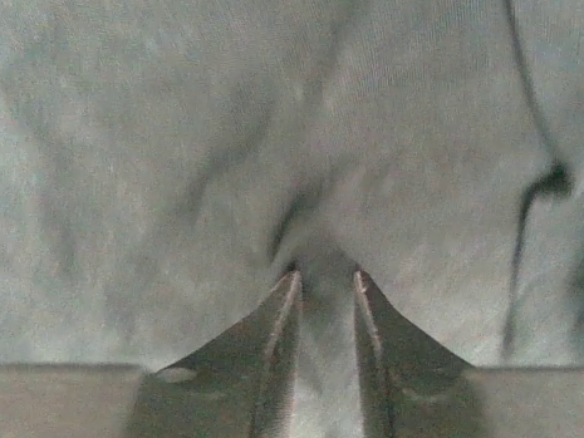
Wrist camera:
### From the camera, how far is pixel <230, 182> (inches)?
Relative to the camera, pixel <230, 182> sits at a depth of 5.6 in.

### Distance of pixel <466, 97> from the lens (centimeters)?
Measured from the camera, pixel <466, 97> is 12.1 cm away.

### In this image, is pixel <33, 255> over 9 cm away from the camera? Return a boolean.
true

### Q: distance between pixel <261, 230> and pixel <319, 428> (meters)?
The vector from pixel <261, 230> to pixel <319, 428> has a length of 0.103 m.

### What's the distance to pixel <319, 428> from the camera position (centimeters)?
The camera sees pixel <319, 428> at a depth of 20.8 cm.

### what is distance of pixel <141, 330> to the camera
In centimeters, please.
In camera coordinates, pixel <141, 330> has a depth of 17.4 cm.

